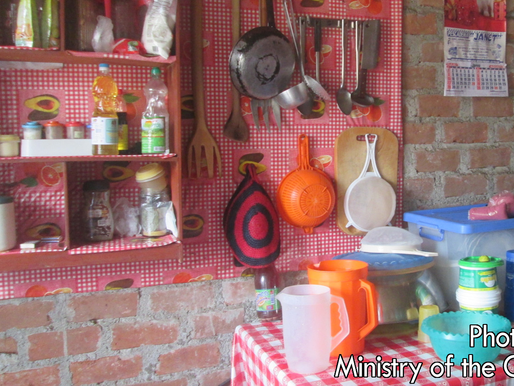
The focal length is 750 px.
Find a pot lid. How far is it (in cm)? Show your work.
Pixel: (390, 261)
Edges: (334, 257), (433, 264)
Size in pixels = √((433 - 334)² + (264 - 257)²) = 99 px
Actual size ≈ 26.6 cm
Distance = focal length · actual size / size in pixels = 750 · 26.6 / 99 = 201.5 cm
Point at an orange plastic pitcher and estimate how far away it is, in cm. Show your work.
Pixel: (353, 298)
Edges: (337, 260), (363, 350)
Size in pixels = √((363 - 337)² + (350 - 260)²) = 94 px
Actual size ≈ 22.8 cm
Distance = focal length · actual size / size in pixels = 750 · 22.8 / 94 = 181.9 cm
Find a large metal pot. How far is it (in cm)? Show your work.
Pixel: (401, 284)
Edges: (344, 253), (443, 309)
Size in pixels = √((443 - 344)² + (309 - 253)²) = 114 px
Actual size ≈ 30.3 cm
Distance = focal length · actual size / size in pixels = 750 · 30.3 / 114 = 199.3 cm
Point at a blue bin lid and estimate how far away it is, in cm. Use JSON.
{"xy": [489, 225], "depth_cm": 211.7}
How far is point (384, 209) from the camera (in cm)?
232.0
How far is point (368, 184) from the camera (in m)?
2.303
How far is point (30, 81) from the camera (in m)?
1.953
